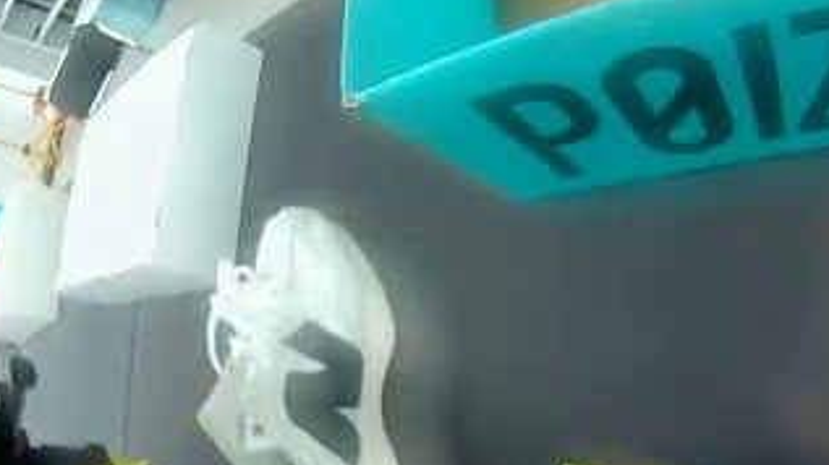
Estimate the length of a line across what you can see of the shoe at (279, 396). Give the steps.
True size ≈ 12.5 cm
Edge pixels: (209, 401), (383, 389)
Size in the image = √((383 - 209)² + (401 - 389)²) = 174 px
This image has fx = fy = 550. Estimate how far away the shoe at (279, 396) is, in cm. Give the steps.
Distance from the camera = focal length × true size / size in the image = 550 × 12.5 / 174 = 39.5 cm
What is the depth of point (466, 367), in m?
0.360
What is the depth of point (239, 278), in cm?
41.5
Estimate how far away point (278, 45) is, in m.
0.608
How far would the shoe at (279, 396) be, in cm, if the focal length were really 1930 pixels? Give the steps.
Distance from the camera = focal length × true size / size in the image = 1930 × 12.5 / 174 = 138.6 cm
